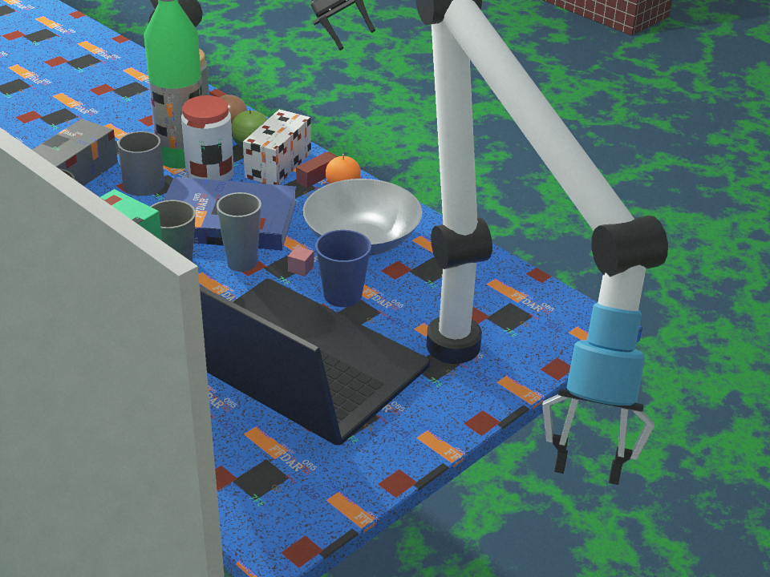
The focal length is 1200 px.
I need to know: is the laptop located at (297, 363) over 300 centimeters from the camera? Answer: no
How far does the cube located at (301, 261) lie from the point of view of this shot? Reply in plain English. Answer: About 183 centimeters from the camera.
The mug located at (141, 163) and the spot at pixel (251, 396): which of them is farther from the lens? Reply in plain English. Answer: I'd go with the mug located at (141, 163).
